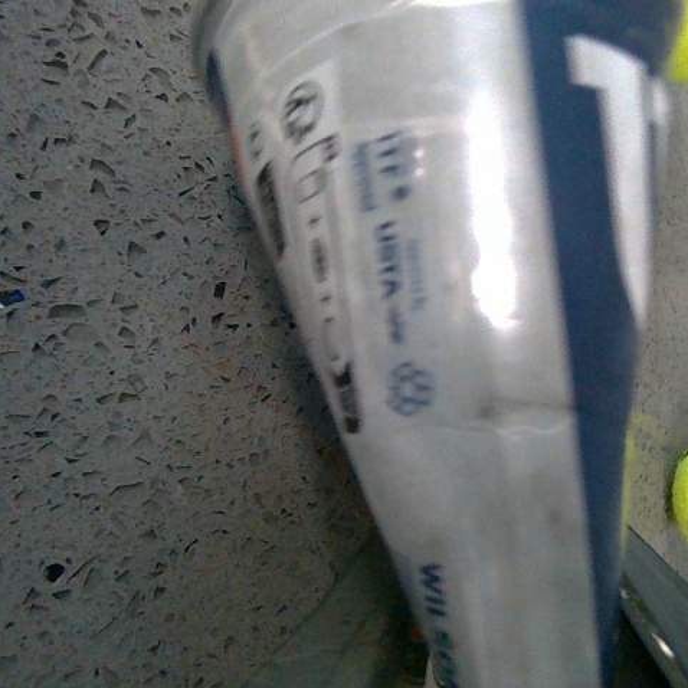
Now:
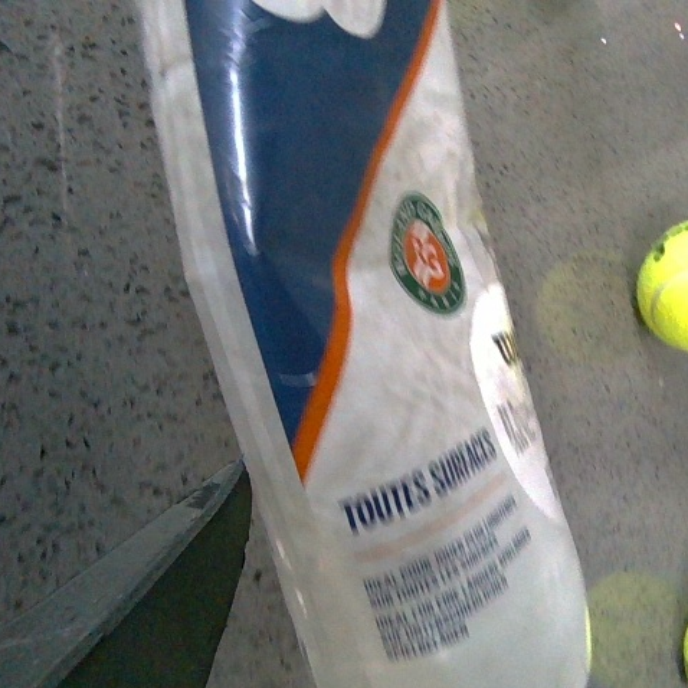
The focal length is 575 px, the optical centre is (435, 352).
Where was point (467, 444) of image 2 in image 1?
out of view
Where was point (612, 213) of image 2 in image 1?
[662, 386]
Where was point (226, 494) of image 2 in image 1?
on the gripper
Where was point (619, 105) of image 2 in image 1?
[687, 253]
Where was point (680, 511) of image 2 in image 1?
out of view
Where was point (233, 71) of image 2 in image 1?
moved
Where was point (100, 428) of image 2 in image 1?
out of view
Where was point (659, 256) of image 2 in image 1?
out of view
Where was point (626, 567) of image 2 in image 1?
out of view
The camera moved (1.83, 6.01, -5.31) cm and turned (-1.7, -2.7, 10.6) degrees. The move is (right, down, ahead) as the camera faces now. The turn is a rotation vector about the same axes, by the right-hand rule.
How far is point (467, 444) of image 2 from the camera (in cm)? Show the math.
Match in image 1: out of view, so can't triangulate
Estimated depth ≈ 12.0 cm
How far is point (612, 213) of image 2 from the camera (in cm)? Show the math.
Match in image 1: (662, 386)
Lens distortion: small
Corrected for the turn = (662, 386) rotated by (1.7, 2.7, -10.6) degrees = (695, 324)
Shift in y = 324 - 213 = 111 px
Pixels from centre = 324 - 352 = -28 px
Depth = (focal length · move down - pixels from centre · move ahead) / shift = (575 · 6.01 - (-28) · (-5.31)) / 111 = (3455.75 - 148.68) / 111 = 3307.07 / 111 = 29.8 cm
